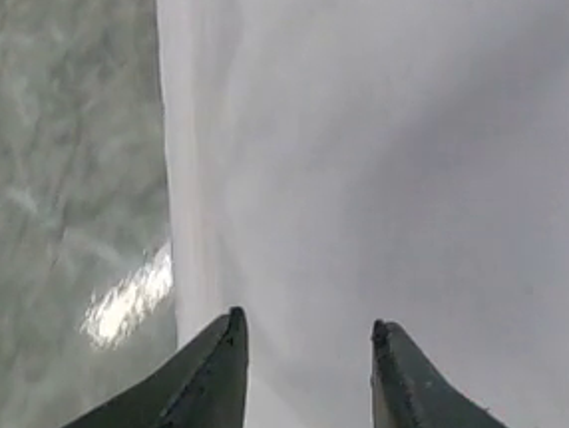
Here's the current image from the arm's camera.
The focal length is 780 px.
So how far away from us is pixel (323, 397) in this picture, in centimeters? Roughly 23.6cm
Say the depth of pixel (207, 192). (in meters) Roughly 0.232m
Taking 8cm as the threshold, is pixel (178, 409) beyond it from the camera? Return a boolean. True
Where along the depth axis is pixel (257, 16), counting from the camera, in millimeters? Roughly 224mm
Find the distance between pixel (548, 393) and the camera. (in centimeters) Roughly 22.9cm
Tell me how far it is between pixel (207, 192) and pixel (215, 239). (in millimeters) Roughly 14mm
